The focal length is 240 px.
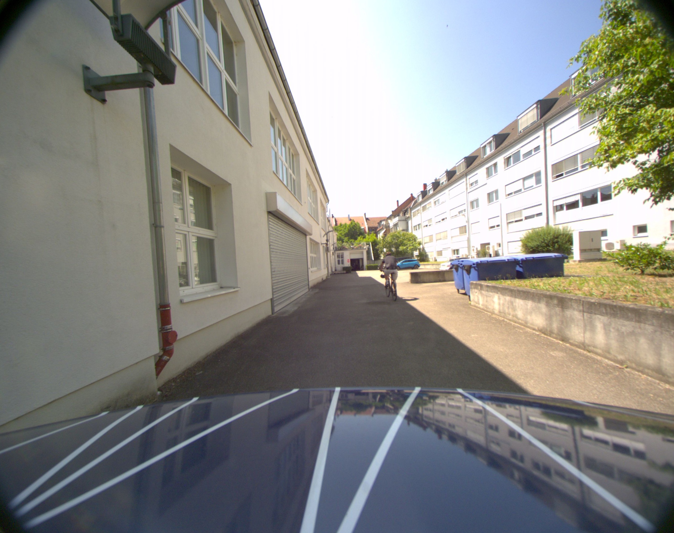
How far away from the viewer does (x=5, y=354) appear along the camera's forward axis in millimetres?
1638

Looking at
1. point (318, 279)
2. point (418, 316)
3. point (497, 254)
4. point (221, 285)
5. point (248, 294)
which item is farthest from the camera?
point (497, 254)

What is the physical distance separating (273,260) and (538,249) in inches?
731

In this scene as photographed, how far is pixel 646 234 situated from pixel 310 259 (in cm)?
2130

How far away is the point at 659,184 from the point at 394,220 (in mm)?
56875

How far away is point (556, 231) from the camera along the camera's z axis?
1638cm

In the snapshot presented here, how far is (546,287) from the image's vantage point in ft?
17.6

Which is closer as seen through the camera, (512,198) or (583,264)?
(583,264)

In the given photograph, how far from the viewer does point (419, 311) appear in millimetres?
7095

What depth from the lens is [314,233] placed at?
16.5m

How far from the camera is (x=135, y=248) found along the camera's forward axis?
2670 millimetres

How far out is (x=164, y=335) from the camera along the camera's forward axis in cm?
310

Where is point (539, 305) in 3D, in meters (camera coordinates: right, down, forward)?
(3.57, 0.65, 4.21)

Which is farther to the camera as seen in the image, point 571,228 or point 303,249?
point 571,228

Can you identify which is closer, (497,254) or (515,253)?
(515,253)

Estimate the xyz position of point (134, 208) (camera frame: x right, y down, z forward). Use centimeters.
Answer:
(-232, -69, 269)

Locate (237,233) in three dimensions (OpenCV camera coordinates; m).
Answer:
(-2.29, -0.82, 5.37)

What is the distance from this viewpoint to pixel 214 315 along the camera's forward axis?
4286 mm

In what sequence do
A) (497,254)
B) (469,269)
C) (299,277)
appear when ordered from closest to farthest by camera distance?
(469,269) → (299,277) → (497,254)

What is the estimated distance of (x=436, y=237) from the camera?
42503mm

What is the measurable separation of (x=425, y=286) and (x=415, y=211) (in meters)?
43.4

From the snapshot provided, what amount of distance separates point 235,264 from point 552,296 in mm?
6278

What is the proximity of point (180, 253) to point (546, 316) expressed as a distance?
6340mm
